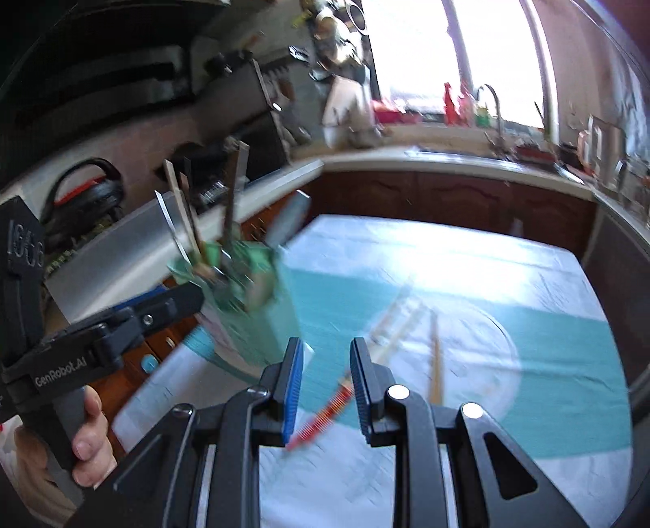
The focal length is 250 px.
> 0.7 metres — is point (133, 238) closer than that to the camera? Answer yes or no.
Yes.
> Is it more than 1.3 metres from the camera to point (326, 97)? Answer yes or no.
No.
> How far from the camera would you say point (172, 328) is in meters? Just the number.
0.456
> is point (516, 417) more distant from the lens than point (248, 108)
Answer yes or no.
No.
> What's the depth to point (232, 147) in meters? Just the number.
0.651
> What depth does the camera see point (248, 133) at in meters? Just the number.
0.749
